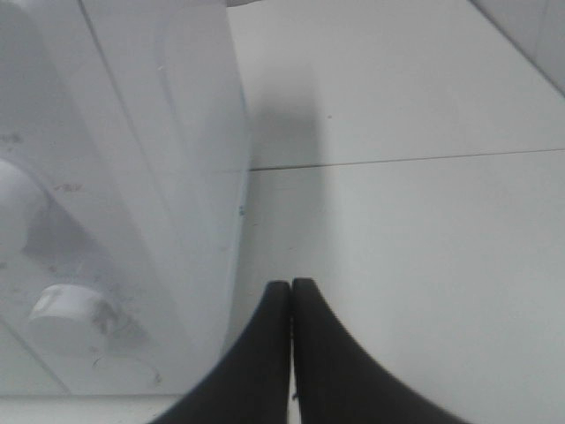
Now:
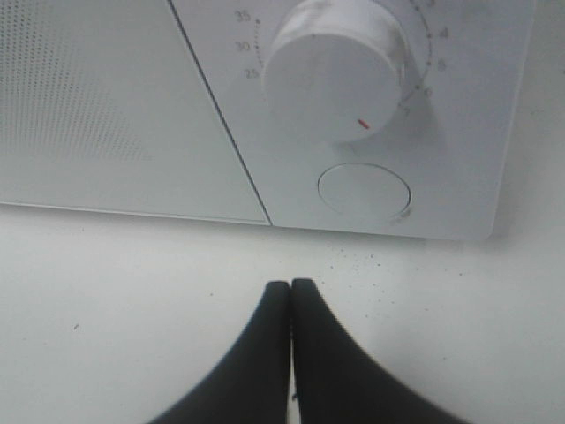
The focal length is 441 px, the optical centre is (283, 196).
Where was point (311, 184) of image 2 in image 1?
[88, 369]
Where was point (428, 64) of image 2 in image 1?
[130, 310]
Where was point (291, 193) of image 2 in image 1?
[77, 375]
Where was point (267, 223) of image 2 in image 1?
[66, 393]
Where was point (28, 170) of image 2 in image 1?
out of view
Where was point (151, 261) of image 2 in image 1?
out of view
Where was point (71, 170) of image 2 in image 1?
out of view
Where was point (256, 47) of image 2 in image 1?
[26, 305]
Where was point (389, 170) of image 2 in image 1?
[135, 358]
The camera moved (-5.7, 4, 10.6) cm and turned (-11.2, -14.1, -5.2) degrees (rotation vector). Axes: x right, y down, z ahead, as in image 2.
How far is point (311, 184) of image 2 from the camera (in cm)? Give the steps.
Same point in image 1: (88, 369)
Lens distortion: small
With the camera's turn undone = (88, 369) rotated by (11.2, 14.1, 5.2) degrees = (204, 255)
Disparity in x = 204 - 311 = -107 px
Pixels from centre = 204 - 283 = -79 px
Depth = (focal length * move right - pixels from centre * move ahead) / disparity = (441 * (-5.7) - (-79) * 10.6) / (-107) = (-2513.7 - (-837.4)) / (-107) = -1676.3 / (-107) = 15.7 cm
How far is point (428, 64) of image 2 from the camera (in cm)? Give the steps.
Same point in image 1: (130, 310)
Lens distortion: small
With the camera's turn undone = (130, 310) rotated by (11.2, 14.1, 5.2) degrees = (242, 209)
Disparity in x = 242 - 428 = -186 px
Pixels from centre = 242 - 283 = -41 px
Depth = (focal length * move right - pixels from centre * move ahead) / disparity = (441 * (-5.7) - (-41) * 10.6) / (-186) = (-2513.7 - (-434.6)) / (-186) = -2079.1 / (-186) = 11.2 cm
